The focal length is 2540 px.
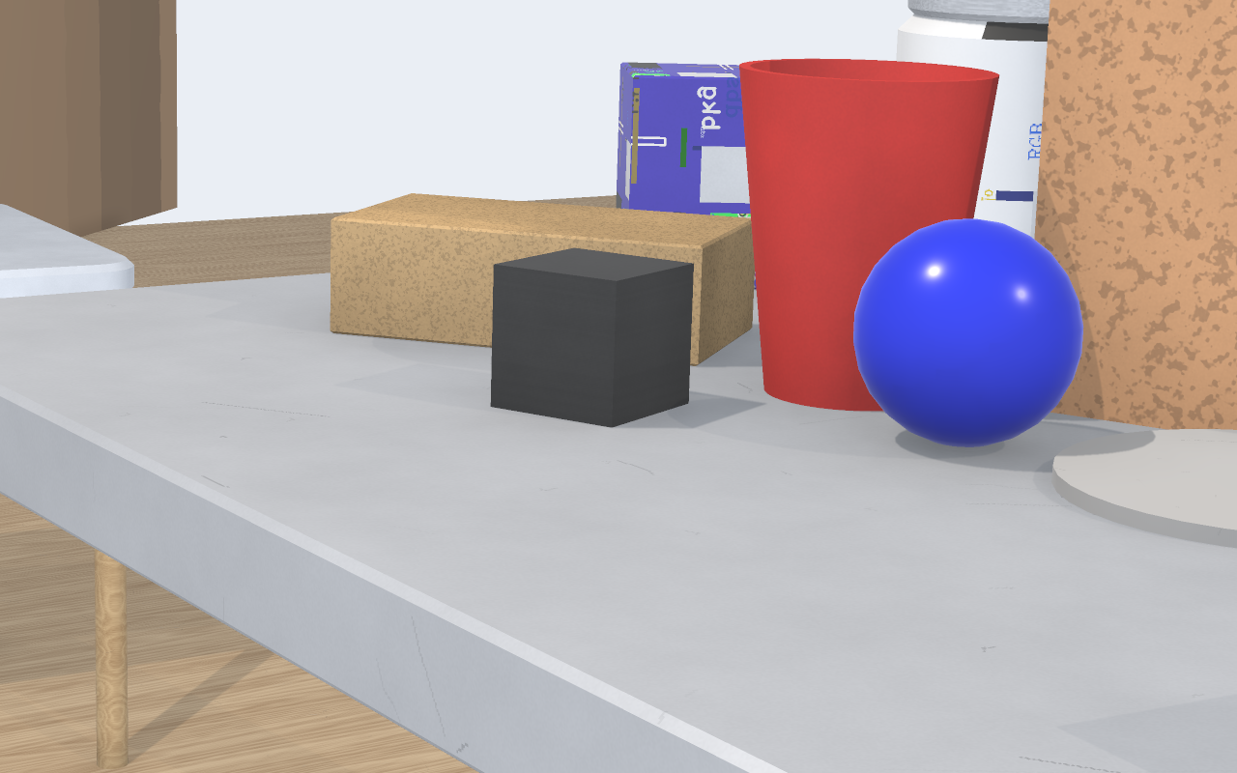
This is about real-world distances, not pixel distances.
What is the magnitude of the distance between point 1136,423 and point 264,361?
0.240m

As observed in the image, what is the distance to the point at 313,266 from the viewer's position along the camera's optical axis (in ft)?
16.462

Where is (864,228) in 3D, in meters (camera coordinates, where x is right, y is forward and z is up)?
(0.064, 0.656, 0.041)

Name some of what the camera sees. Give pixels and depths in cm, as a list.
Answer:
- box (457, 243): 73.8 cm
- ball (967, 332): 60.4 cm

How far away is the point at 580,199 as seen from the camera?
19.992 feet

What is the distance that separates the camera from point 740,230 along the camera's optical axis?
75.7 centimetres

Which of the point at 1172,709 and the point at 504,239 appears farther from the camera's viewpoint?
the point at 504,239

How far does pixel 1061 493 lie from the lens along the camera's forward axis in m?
0.588

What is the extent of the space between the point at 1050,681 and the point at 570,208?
0.358 meters

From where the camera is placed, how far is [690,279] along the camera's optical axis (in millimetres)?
667

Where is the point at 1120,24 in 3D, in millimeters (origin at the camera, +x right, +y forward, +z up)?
(129, 651, 93)

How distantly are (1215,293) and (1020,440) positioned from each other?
6.3 centimetres

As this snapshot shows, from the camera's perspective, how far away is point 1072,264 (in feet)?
2.192

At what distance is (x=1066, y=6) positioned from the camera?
0.658 m

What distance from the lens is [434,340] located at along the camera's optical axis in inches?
29.36

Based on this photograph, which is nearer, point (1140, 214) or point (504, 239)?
point (1140, 214)

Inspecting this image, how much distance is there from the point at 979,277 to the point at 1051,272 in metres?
0.021

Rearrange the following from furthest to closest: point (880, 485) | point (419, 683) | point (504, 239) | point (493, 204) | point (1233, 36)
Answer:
point (493, 204) → point (504, 239) → point (1233, 36) → point (880, 485) → point (419, 683)
